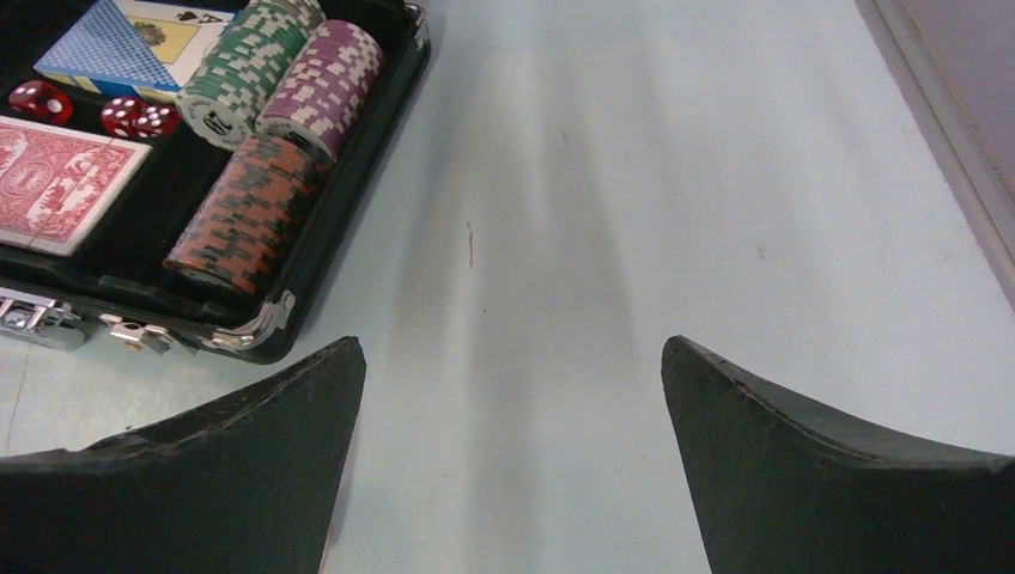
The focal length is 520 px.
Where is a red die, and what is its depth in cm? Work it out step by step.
Pixel: (121, 110)
Edges: (114, 135), (127, 97)
Size in pixels = √((127 - 114)² + (135 - 97)²) = 40 px
Actual size ≈ 2.0 cm
Distance from the camera = focal length × actual size / size in pixels = 520 × 2.0 / 40 = 26.0 cm
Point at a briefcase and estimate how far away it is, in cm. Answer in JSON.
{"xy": [188, 272], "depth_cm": 19.6}
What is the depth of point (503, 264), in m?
0.25
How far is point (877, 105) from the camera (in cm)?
28.9
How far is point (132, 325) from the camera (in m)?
0.19
